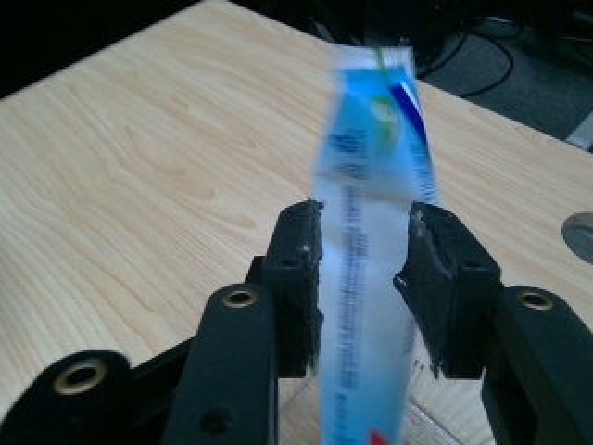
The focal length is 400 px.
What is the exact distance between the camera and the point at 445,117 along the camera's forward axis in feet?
1.21

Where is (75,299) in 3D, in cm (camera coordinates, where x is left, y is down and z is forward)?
(15.5, 5.4, 29.8)

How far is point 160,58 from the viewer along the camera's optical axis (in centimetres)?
48.3

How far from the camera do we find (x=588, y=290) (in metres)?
0.25

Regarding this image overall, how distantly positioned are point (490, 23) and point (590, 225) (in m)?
1.66

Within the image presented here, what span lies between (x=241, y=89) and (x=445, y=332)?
1.304ft

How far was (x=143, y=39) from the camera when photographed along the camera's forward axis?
515 mm

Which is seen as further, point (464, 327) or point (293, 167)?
point (293, 167)

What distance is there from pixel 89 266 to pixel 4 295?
2.37 inches

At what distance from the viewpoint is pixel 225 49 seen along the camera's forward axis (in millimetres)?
482

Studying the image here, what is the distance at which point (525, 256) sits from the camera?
27.1cm

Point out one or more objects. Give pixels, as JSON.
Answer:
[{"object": "blue-and-white packet", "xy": [371, 241]}]

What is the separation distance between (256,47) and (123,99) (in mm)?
160

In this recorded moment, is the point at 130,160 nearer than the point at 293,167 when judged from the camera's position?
No

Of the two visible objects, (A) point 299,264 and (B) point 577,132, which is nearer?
(A) point 299,264

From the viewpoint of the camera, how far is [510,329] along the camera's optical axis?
0.06m

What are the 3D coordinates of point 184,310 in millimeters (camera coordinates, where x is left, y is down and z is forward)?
(75, 60, 281)

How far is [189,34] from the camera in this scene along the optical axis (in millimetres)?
510
